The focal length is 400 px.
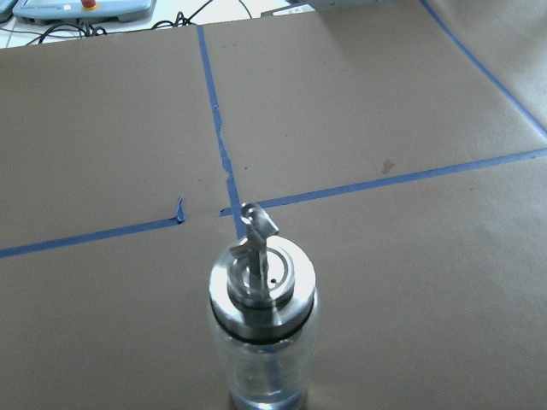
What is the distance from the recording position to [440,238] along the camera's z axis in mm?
401

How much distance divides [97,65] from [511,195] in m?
0.59

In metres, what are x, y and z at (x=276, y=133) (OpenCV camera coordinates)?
(0.002, -0.089, 0.499)

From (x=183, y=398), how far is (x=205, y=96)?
0.39m

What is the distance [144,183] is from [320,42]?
37.6 cm

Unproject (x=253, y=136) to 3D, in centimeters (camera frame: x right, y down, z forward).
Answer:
(-2.7, -8.5, 49.6)

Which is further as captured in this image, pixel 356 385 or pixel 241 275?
pixel 356 385

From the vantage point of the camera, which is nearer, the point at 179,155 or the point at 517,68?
the point at 179,155

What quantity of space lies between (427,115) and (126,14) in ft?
2.22

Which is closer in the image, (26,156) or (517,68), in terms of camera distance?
(26,156)

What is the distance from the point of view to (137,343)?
1.092ft

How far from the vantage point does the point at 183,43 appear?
2.070ft

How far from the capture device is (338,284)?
0.37 meters

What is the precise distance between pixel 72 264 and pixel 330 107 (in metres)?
0.36

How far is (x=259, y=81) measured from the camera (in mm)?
569

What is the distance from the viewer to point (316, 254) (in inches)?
15.28

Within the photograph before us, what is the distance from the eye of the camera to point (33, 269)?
37.6cm

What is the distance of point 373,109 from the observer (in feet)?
1.74

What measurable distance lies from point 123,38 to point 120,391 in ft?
1.80

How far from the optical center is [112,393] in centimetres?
30.8

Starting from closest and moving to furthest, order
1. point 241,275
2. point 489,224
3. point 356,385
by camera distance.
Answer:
point 241,275, point 356,385, point 489,224

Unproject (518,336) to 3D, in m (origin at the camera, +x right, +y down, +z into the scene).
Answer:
(0.209, 0.114, 0.338)

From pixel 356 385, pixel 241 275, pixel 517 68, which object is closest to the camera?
pixel 241 275
